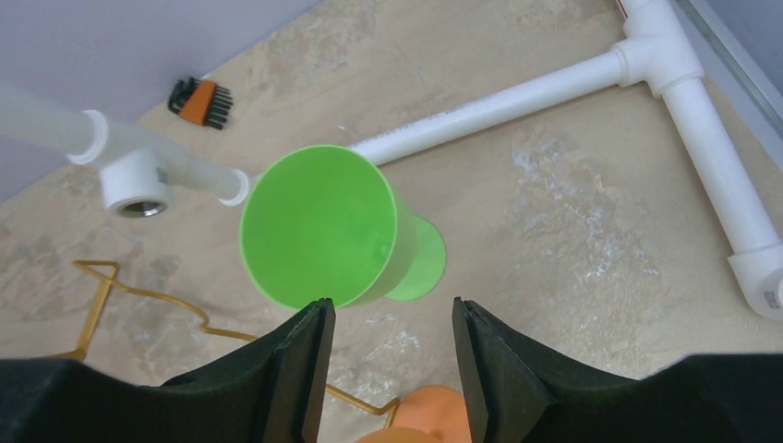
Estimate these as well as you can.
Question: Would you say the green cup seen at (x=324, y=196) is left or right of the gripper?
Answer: left

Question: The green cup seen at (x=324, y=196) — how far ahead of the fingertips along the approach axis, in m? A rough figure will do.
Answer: 0.09

